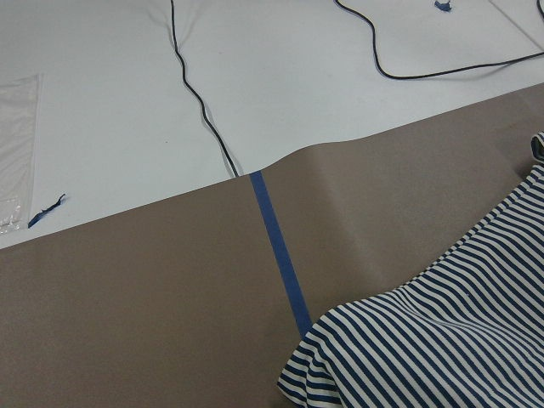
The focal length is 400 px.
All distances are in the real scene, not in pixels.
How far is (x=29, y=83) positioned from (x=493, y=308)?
69.3 centimetres

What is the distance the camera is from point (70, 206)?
484 mm

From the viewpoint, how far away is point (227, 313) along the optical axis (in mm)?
280

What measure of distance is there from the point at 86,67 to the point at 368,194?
0.53 meters

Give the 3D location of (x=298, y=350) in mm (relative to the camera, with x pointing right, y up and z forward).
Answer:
(16, -88, 240)

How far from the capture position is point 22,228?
477 mm

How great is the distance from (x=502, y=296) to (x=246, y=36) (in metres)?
0.52

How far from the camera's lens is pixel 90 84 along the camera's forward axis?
0.60 m

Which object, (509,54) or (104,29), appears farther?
(104,29)

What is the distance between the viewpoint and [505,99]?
34.5 centimetres

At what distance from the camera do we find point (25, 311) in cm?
30.3

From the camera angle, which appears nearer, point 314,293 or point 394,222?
point 314,293

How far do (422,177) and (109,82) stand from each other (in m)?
0.49

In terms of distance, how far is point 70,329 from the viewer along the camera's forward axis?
11.43 inches

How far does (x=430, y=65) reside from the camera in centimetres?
52.9

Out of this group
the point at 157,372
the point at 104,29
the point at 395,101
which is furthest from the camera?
the point at 104,29

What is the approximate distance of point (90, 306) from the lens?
298 mm

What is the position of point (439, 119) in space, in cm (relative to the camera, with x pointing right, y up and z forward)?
(14.5, 7.6, 34.4)

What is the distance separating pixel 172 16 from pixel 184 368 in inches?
23.50

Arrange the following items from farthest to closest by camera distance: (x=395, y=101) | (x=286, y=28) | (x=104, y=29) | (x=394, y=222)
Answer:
(x=104, y=29), (x=286, y=28), (x=395, y=101), (x=394, y=222)

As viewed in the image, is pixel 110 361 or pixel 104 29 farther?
pixel 104 29

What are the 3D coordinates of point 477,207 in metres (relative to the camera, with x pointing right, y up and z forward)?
(0.153, -0.001, 0.296)

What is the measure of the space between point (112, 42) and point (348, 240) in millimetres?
562
